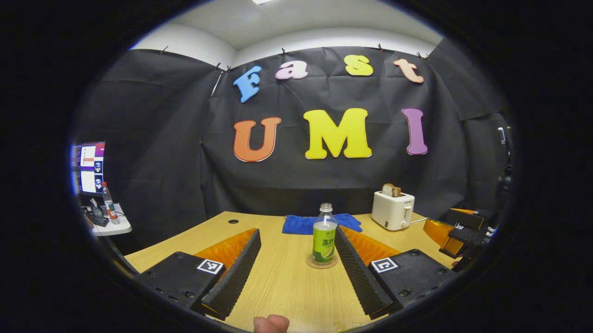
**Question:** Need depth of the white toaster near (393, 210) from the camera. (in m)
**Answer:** 0.440m

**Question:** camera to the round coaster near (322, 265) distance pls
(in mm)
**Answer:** 309mm

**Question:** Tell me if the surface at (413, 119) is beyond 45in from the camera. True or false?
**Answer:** false

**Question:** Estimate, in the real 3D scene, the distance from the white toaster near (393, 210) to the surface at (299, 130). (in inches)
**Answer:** 23.7in

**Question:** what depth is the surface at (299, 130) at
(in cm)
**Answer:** 73.8cm

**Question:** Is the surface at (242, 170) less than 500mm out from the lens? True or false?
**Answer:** false

